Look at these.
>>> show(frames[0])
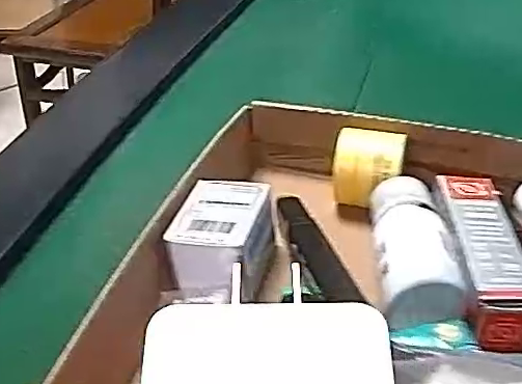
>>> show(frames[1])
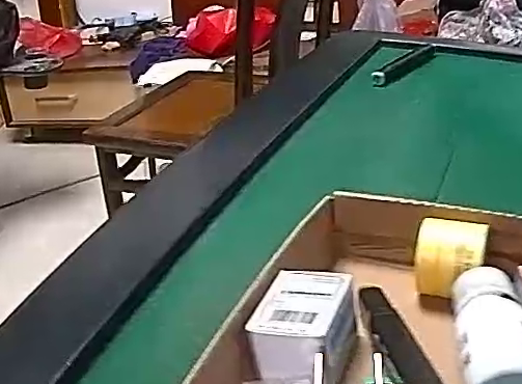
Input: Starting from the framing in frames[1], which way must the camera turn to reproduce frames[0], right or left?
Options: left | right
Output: right
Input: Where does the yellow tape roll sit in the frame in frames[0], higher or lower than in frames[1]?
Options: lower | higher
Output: higher
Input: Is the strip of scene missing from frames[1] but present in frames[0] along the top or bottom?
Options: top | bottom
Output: bottom
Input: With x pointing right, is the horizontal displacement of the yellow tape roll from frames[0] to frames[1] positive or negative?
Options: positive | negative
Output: positive
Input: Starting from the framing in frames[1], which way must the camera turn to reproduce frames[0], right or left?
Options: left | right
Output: right
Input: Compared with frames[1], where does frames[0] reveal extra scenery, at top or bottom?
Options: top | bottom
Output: bottom
